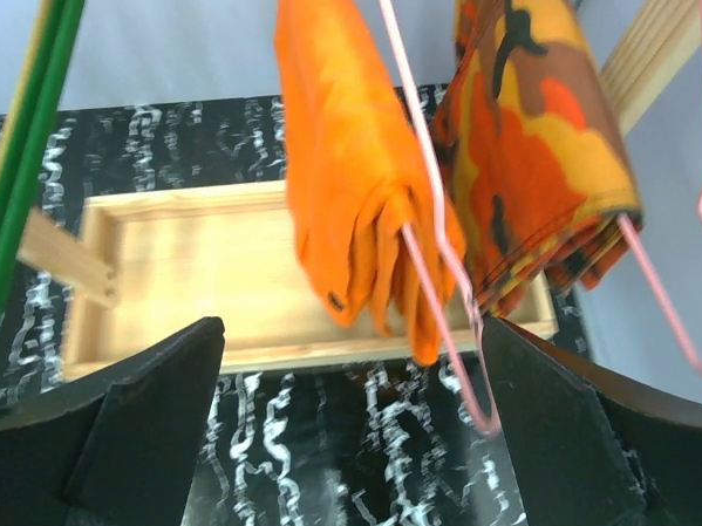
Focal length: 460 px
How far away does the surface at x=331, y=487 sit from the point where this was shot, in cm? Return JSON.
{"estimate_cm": 50.9}
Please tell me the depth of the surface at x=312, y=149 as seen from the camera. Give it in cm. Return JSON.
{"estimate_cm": 30.6}
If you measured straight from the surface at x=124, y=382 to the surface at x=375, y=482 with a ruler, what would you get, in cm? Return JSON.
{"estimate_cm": 48.1}
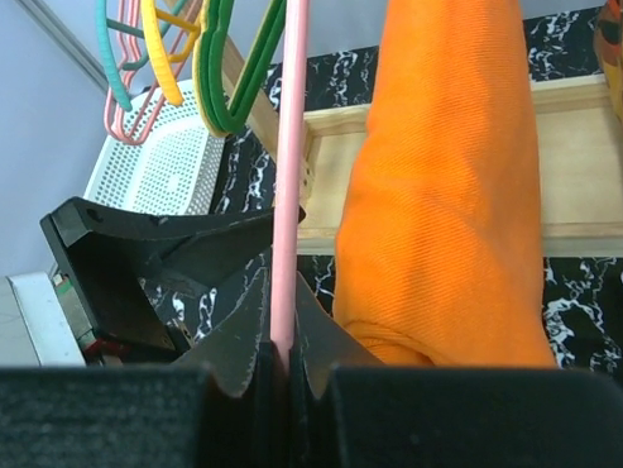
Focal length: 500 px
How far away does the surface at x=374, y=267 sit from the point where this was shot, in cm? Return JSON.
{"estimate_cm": 17.8}
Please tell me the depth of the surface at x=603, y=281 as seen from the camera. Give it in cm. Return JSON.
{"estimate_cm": 56.7}
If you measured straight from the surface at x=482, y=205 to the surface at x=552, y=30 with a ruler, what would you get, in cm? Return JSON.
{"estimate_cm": 72.2}
